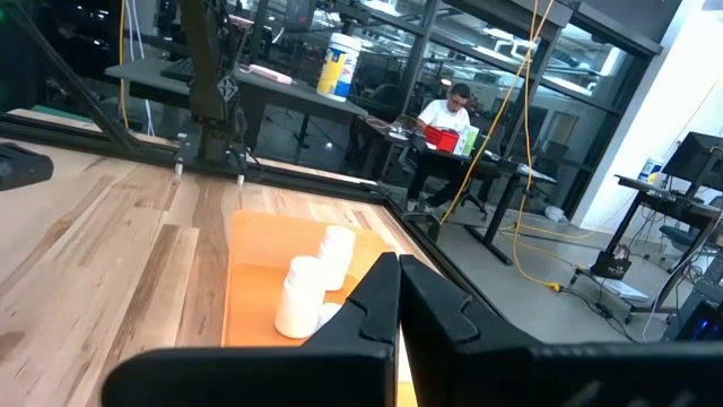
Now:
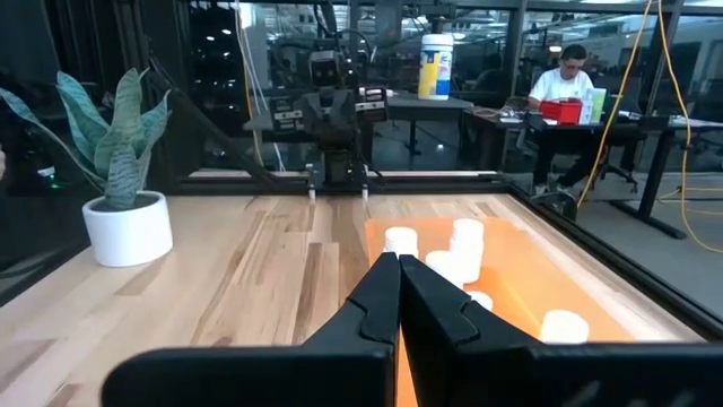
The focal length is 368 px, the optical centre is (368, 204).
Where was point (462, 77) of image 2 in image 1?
[362, 84]
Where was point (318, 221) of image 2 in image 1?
[179, 200]
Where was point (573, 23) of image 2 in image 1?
[464, 64]
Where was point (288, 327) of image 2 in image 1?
[113, 322]
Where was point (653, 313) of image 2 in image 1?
hidden
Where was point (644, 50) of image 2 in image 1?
[511, 104]
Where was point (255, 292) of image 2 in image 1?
[77, 275]
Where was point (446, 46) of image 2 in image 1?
[353, 50]
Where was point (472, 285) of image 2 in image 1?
[335, 293]
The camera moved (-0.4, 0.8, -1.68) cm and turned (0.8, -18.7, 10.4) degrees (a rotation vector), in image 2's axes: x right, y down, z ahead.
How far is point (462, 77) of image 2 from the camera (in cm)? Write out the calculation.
Same point in image 1: (362, 84)
Lens distortion: small
With the camera's turn undone = (362, 84) rotated by (-0.8, 18.7, -10.4) degrees = (462, 77)
Parallax in x = 462 − 462 = 0 px, too small to triangulate
Depth ≈ 335.0 cm
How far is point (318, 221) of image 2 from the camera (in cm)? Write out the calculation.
Same point in image 1: (179, 200)
Lens distortion: small
With the camera's turn undone = (179, 200) rotated by (-0.8, 18.7, -10.4) degrees = (315, 226)
Parallax in y = 226 − 221 = 5 px, too small to triangulate
Depth ≈ 63.4 cm
